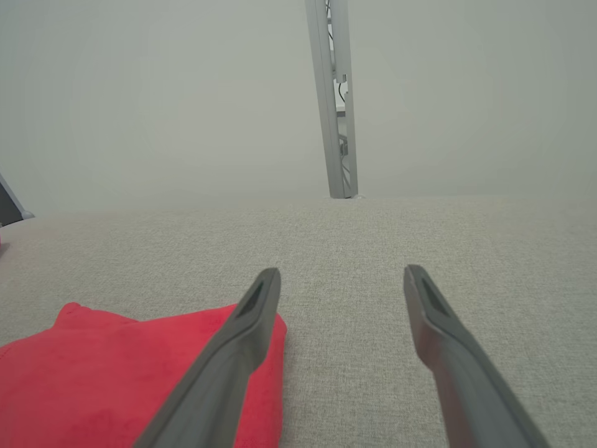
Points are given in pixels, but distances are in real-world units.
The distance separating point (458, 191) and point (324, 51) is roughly 16.8 inches.
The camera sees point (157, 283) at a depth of 12.5 inches.
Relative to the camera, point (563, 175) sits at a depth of 23.4 inches.
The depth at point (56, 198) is 38.4 inches.
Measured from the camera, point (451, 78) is 22.6 inches away.
